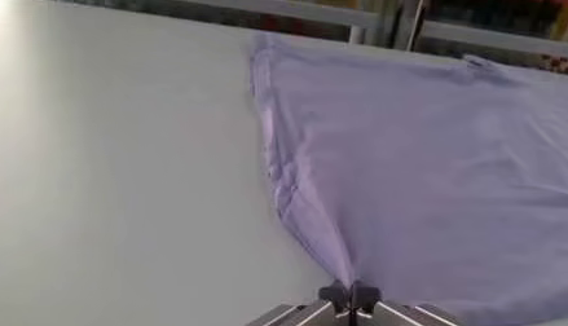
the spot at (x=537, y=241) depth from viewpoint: 28.8 centimeters
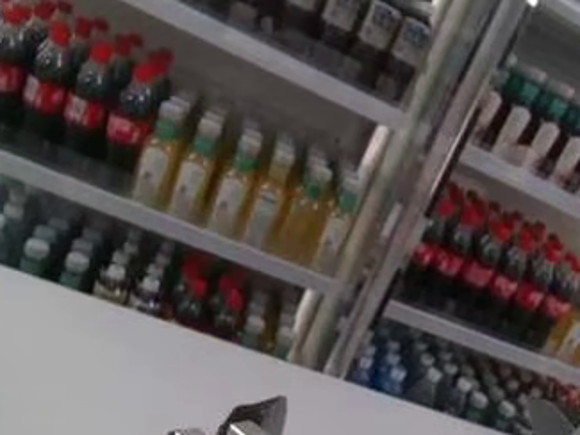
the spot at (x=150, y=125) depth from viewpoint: 114.2 centimeters
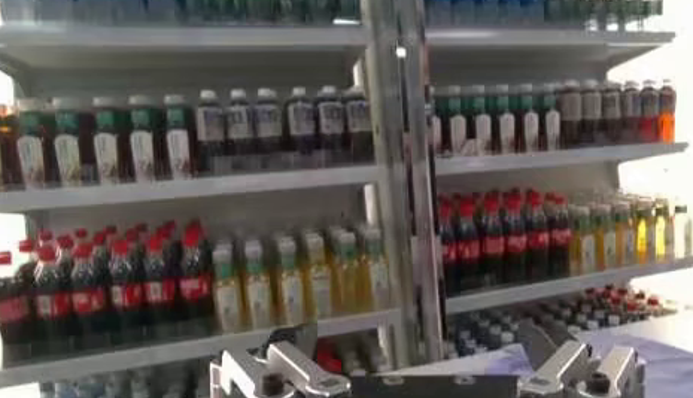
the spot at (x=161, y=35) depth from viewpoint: 114.2 centimeters
